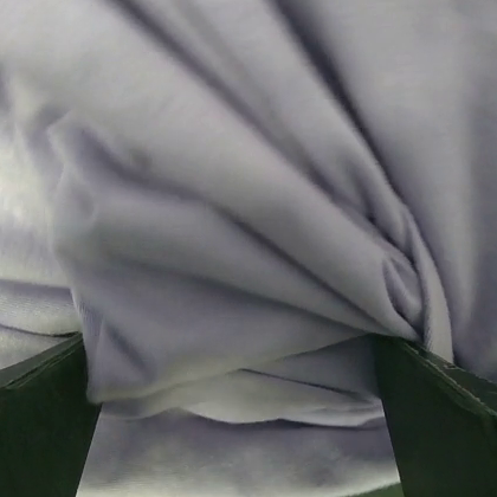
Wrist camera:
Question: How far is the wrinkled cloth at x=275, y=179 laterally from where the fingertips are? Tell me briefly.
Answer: Maybe 9 mm right.

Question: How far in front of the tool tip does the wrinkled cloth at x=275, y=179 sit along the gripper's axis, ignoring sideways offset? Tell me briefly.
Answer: Around 14 mm to go.

